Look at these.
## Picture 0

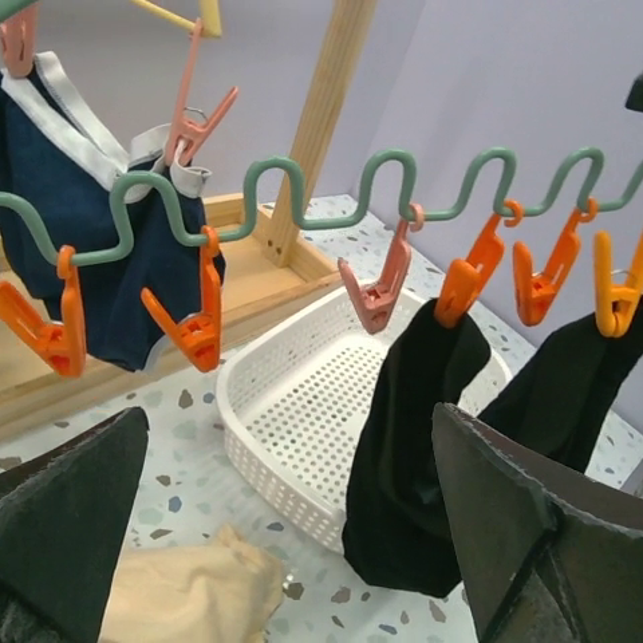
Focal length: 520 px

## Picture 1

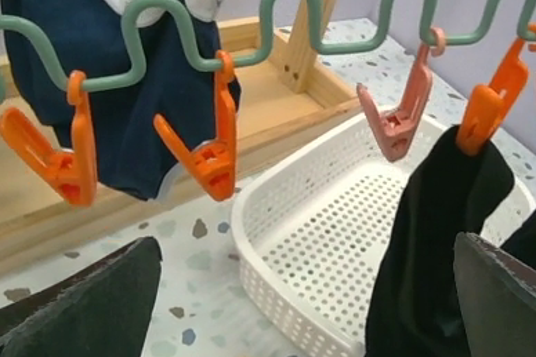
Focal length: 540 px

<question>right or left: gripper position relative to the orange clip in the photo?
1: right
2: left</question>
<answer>1</answer>
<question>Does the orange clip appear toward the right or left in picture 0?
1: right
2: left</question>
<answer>2</answer>
